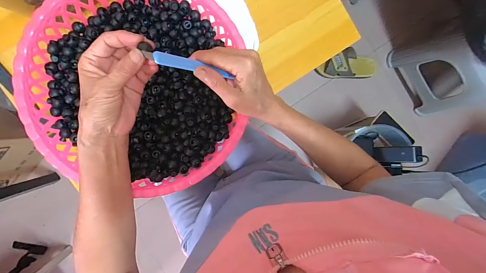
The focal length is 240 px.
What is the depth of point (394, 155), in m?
0.765
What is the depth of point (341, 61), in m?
0.915
